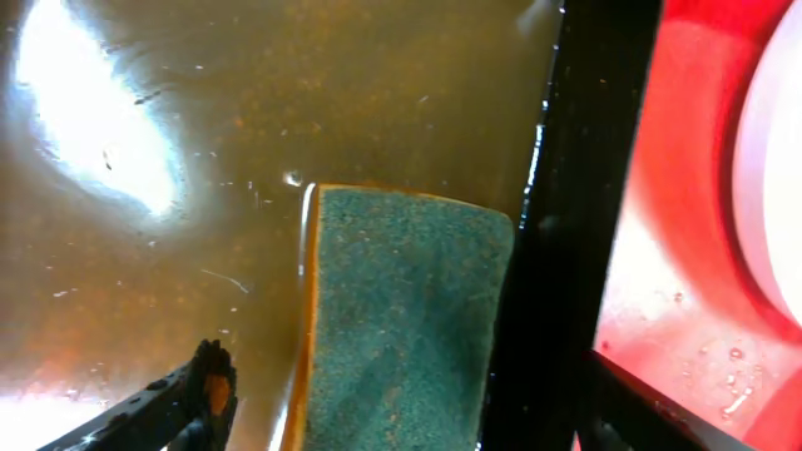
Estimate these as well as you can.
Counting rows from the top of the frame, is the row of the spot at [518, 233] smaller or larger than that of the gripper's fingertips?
smaller

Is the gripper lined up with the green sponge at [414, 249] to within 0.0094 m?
no

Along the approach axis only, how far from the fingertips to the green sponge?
0.023 m

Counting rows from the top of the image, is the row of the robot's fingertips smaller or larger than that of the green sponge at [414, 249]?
larger

